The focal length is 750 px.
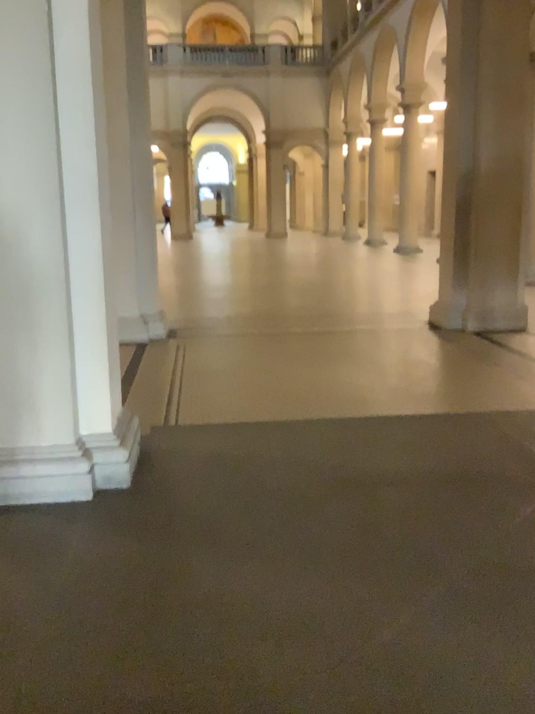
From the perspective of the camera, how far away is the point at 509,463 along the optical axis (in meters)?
4.43

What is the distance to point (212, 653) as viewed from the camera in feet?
8.65

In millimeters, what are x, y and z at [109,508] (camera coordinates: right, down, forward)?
(-805, 773, 3881)

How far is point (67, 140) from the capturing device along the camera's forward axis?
384 cm

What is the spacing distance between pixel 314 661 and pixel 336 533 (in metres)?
1.01

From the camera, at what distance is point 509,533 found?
11.6 ft

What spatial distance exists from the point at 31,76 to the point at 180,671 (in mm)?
2836

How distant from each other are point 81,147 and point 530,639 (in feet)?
10.1

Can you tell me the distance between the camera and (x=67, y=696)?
242 centimetres

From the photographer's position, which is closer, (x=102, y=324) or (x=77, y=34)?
(x=77, y=34)

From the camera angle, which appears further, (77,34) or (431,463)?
(431,463)

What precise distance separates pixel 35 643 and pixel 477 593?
5.50 ft

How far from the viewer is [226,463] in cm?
452

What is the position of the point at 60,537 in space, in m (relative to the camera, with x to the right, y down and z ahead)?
(-0.97, 0.84, 3.56)

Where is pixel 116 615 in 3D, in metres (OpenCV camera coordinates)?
(-0.57, 0.98, 2.89)

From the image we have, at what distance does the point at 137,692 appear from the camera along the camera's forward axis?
2.44 metres

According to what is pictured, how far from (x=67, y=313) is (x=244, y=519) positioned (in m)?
1.43

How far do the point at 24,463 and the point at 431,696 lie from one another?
8.29ft

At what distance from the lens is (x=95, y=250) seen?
4.12 m

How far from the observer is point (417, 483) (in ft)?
13.6
